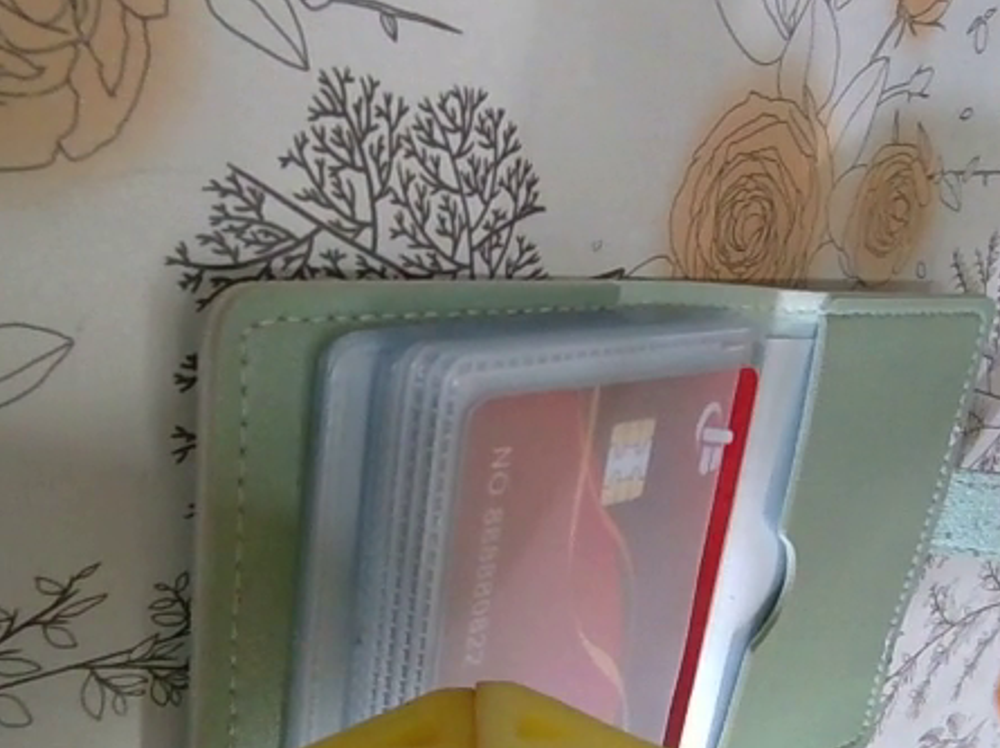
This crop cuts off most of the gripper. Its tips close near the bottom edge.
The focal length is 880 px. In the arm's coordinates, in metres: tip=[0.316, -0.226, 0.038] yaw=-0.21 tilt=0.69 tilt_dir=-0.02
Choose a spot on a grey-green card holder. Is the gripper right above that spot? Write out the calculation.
Grey-green card holder: at (248, 522)
Where the gripper would land: (431, 693)
Gap right in the picture ≈ -0.015 m
Gap up in the picture ≈ 0.022 m
Picture right, in the arm's axes = (cos(yaw), sin(yaw)) = (cos(-0.21), sin(-0.21)) = (0.978, -0.208)
Picture up, in the arm's axes = (-sin(yaw), cos(yaw)) = (0.208, 0.978)
Move = gap right × picture right + gap up × picture up = -0.015 × (0.978, -0.208) + 0.022 × (0.208, 0.978) = (-0.010, 0.025) m
Target = tip + move = (0.316, -0.226) + (-0.010, 0.025) = (0.306, -0.201) m
Distance to move = √((-0.010)² + 0.025²) = 0.027 m
Lined up (within 0.02 m)? 0.027 ≥ 0.02, so no
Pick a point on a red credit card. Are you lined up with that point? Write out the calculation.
Red credit card: at (589, 522)
Where the gripper would land: (431, 693)
Gap right in the picture ≈ 0.024 m
Gap up in the picture ≈ 0.014 m
Picture right, in the arm's axes = (cos(yaw), sin(yaw)) = (cos(-0.21), sin(-0.21)) = (0.978, -0.208)
Picture up, in the arm's axes = (-sin(yaw), cos(yaw)) = (0.208, 0.978)
Move = gap right × picture right + gap up × picture up = 0.024 × (0.978, -0.208) + 0.014 × (0.208, 0.978) = (0.026, 0.009) m
Target = tip + move = (0.316, -0.226) + (0.026, 0.009) = (0.342, -0.217) m
Distance to move = √(0.026² + 0.009²) = 0.028 m
Lined up (within 0.02 m)? 0.028 ≥ 0.02, so no
